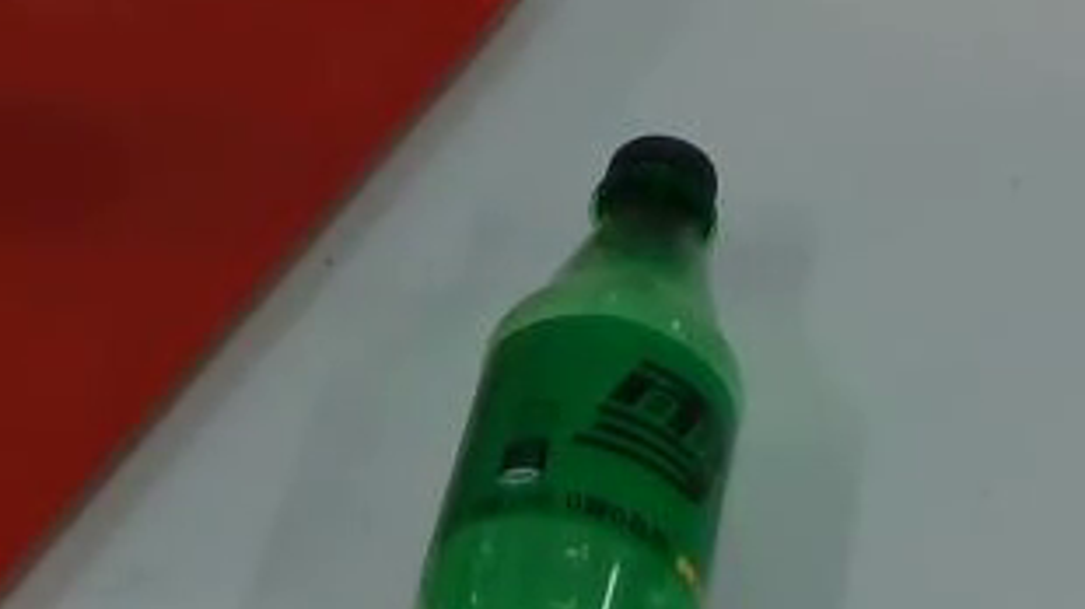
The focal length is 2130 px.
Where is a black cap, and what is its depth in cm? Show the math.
Position in the image: (659, 173)
Opposite edges: (607, 172), (717, 192)
Apparent size = √((717 − 607)² + (192 − 172)²) = 112 px
True size ≈ 2.8 cm
Distance = focal length × true size / apparent size = 2130 × 2.8 / 112 = 53.2 cm
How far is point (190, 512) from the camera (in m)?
0.522
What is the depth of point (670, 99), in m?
0.614
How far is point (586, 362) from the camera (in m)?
0.464
